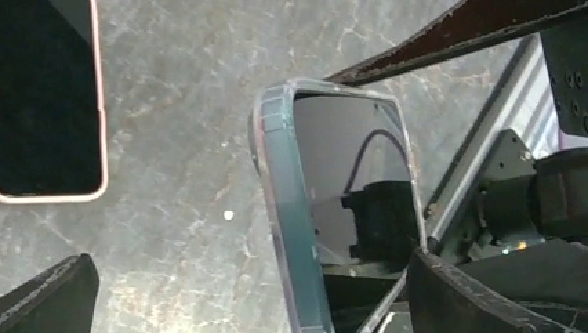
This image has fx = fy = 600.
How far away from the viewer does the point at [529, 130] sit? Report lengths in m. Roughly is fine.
0.70 m.

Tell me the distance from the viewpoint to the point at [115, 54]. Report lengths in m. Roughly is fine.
0.43 m.

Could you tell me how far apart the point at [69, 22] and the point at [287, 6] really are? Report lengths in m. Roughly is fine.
0.20 m.

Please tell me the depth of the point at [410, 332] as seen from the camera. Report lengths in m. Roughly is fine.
0.54 m.

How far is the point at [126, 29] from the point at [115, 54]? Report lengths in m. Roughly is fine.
0.02 m.

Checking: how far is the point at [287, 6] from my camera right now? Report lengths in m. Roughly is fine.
0.53 m.

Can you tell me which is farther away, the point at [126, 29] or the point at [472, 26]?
The point at [126, 29].

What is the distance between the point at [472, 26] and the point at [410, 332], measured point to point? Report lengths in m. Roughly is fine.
0.42 m.

